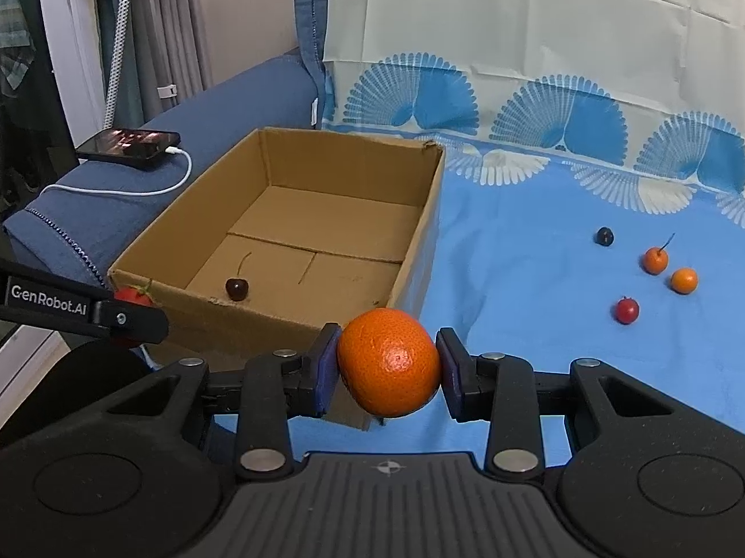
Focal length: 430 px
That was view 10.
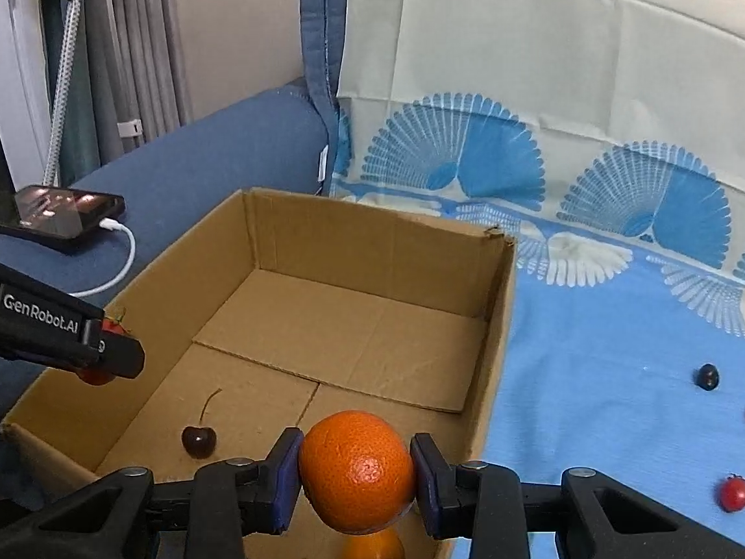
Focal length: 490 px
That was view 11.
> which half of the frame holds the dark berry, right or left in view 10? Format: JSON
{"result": "left"}
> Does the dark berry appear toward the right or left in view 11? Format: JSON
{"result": "right"}
